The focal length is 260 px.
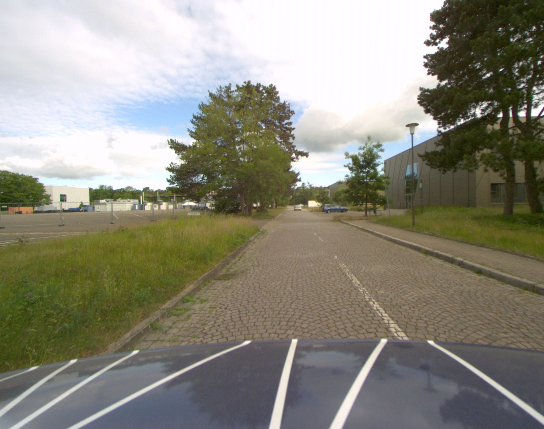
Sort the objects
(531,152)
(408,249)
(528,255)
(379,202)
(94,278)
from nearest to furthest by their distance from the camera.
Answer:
(94,278)
(528,255)
(408,249)
(531,152)
(379,202)

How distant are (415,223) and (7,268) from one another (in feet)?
48.3

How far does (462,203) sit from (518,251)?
84.5 ft

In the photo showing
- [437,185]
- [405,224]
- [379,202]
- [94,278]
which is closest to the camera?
[94,278]

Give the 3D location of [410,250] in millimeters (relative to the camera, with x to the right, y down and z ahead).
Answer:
(4929, 1280, 8996)

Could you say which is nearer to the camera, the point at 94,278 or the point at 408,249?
the point at 94,278

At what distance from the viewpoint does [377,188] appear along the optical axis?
22.6 metres

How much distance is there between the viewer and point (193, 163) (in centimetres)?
3098

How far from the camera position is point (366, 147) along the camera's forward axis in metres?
24.6

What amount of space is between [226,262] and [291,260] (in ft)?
6.33

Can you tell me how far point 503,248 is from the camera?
7.27 metres

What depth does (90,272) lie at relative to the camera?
5765mm

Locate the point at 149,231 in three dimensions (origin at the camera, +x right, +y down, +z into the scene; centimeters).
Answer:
(-544, 75, 1249)

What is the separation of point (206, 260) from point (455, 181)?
32.5 metres

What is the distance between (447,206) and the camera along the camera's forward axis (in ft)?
88.9

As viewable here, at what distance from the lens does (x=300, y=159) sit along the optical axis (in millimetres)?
41583

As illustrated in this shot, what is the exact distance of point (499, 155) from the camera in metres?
11.9

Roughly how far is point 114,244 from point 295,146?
1409 inches

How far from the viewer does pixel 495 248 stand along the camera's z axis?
24.2 feet

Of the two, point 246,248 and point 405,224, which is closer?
point 246,248

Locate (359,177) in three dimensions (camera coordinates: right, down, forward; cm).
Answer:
(808, -337, 2356)

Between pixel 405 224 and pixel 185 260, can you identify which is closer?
pixel 185 260

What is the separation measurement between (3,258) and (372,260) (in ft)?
31.0
